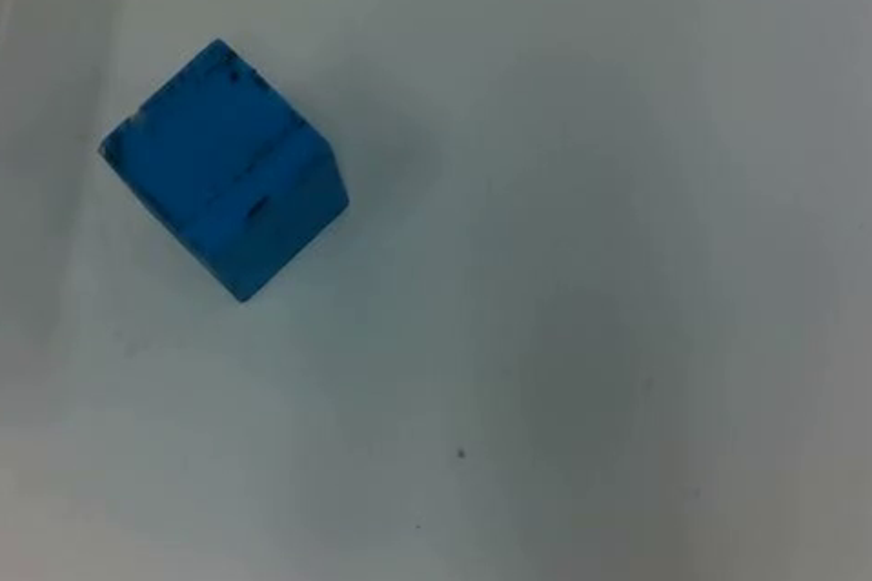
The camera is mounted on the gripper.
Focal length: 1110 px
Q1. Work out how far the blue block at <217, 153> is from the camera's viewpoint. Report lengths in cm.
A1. 32.0 centimeters

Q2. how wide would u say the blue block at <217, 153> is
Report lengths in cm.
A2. 6.4 centimeters

